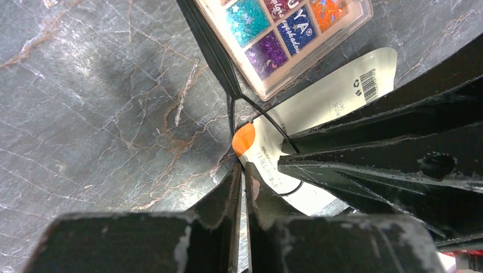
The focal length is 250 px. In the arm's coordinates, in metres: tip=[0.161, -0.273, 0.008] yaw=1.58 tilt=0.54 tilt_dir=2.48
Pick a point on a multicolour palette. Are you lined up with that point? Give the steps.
Multicolour palette: at (277, 34)
Going straight down, the gripper lands at: (240, 165)
Gap right in the picture ~ 0.017 m
Gap up in the picture ~ 0.075 m
Picture right, in the arm's axes = (cos(yaw), sin(yaw)) = (cos(1.58), sin(1.58)) = (-0.009, 1.000)
Picture up, in the arm's axes = (-sin(yaw), cos(yaw)) = (-1.000, -0.009)
Move = gap right * picture right + gap up * picture up = 0.017 * (-0.009, 1.000) + 0.075 * (-1.000, -0.009) = (-0.075, 0.016) m
Target = tip + move = (0.161, -0.273) + (-0.075, 0.016) = (0.086, -0.257) m
Length of the move = sqrt((-0.075)**2 + 0.016**2) = 0.077 m
Lined up (within 0.02 m)? 0.077 >= 0.02, so no
